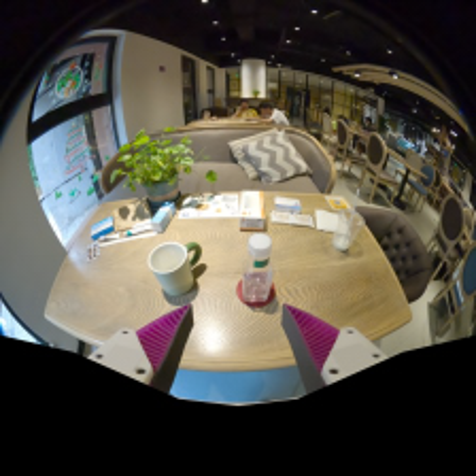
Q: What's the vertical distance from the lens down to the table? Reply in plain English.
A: The camera is 37.5 centimeters above the table.
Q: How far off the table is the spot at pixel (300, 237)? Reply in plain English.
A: Measured up from the table, the spot at pixel (300, 237) is at 0.0 centimeters.
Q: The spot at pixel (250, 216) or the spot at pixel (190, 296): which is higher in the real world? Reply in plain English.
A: Of the spot at pixel (250, 216) and the spot at pixel (190, 296), the spot at pixel (250, 216) is higher.
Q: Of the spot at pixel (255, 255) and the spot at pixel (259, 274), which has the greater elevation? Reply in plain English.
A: The one that's higher is the spot at pixel (255, 255).
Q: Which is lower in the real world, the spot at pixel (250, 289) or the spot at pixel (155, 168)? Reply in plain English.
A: Of the spot at pixel (250, 289) and the spot at pixel (155, 168), the spot at pixel (250, 289) is lower.
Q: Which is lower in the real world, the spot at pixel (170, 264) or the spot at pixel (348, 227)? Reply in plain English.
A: Of the spot at pixel (170, 264) and the spot at pixel (348, 227), the spot at pixel (170, 264) is lower.
